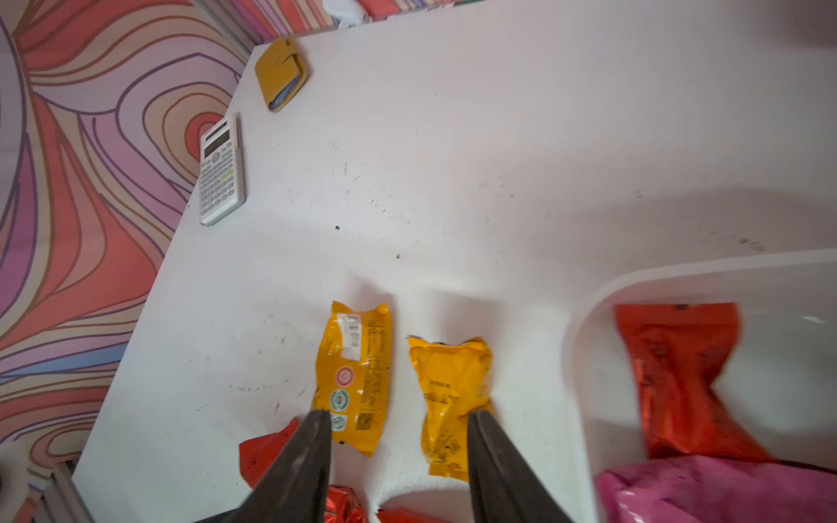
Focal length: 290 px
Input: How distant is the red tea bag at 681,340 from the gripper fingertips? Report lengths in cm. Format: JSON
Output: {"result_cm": 17.3}
